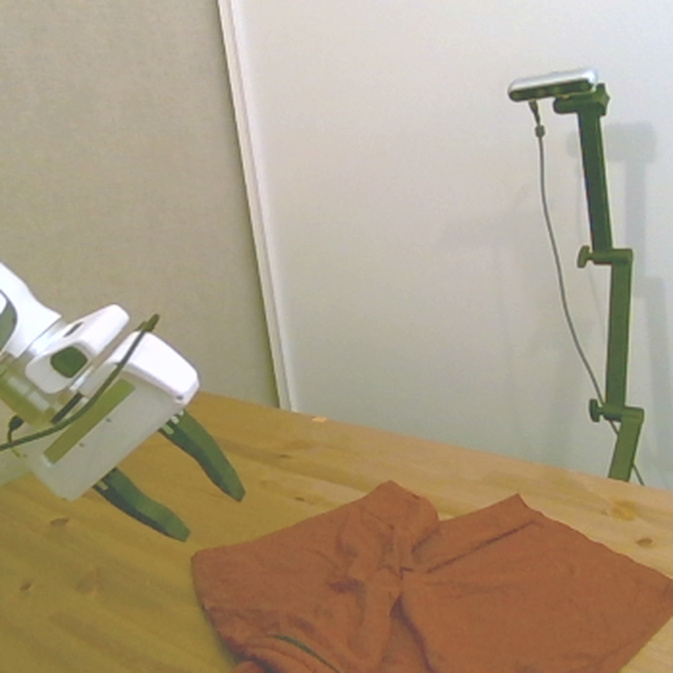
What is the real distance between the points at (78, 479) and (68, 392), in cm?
10.1
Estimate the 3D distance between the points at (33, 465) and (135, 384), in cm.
15.2
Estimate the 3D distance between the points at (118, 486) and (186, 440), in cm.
9.5
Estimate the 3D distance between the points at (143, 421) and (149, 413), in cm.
1.1
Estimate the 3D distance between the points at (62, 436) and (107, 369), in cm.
10.1
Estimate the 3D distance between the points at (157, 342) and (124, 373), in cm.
3.8
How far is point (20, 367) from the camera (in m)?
0.623
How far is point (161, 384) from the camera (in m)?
0.628
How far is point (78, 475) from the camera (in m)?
0.695
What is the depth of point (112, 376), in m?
0.639
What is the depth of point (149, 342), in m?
0.638
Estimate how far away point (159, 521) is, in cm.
71.2
